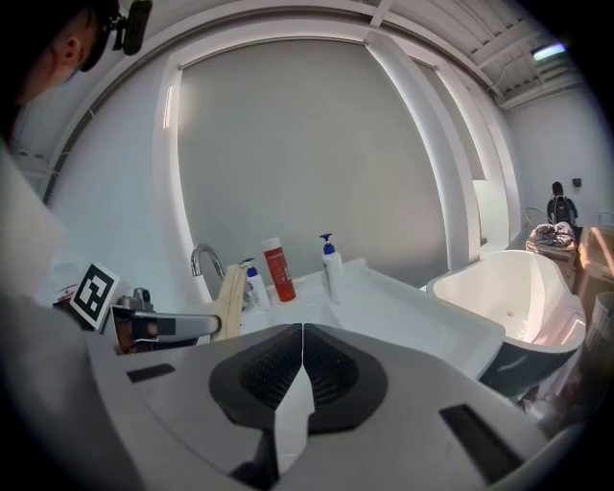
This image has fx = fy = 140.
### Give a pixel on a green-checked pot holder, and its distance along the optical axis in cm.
I can't answer that: there isn't a green-checked pot holder in the photo.

### In terms of distance from the camera, does the tube at <279, 271> exceed the spot at pixel <412, 138>? Reply YES or NO.
NO.

